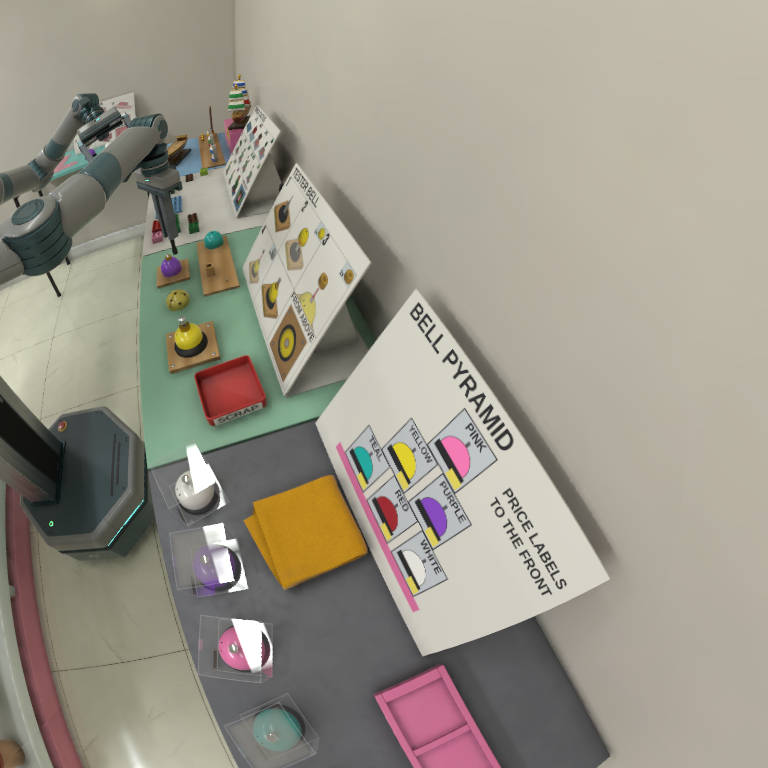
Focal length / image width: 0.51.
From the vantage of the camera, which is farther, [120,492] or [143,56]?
[143,56]

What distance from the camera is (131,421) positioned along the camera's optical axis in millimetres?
1500

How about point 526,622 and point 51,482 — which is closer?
point 526,622

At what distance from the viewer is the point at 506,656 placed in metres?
0.46

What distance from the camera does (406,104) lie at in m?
0.45

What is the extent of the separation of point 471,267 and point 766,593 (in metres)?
0.46

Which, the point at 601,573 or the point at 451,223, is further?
the point at 451,223

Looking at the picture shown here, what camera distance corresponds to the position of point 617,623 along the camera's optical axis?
0.34 metres

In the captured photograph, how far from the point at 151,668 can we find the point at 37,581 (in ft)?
2.07

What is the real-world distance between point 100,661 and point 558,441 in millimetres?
1614

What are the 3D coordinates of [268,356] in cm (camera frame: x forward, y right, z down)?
(75.6, -23.1, -5.5)

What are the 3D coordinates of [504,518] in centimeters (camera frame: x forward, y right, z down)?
(39.4, 13.1, 14.7)

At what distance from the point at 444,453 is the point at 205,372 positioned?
48.3 cm

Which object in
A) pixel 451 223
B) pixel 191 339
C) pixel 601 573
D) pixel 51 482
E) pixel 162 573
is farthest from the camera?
pixel 162 573

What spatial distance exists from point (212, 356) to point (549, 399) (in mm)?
622

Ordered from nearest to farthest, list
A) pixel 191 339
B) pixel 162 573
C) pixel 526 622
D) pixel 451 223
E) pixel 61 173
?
pixel 451 223 → pixel 526 622 → pixel 191 339 → pixel 162 573 → pixel 61 173

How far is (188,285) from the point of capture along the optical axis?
865mm

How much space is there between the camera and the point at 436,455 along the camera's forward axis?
47.1 centimetres

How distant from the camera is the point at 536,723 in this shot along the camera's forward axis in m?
0.39

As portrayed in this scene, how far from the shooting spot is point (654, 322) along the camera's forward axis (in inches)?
9.74

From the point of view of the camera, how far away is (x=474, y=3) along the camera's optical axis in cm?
26.2

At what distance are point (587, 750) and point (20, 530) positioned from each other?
76.49 inches

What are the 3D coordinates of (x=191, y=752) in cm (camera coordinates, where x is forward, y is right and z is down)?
(76.7, -64.2, 123.0)
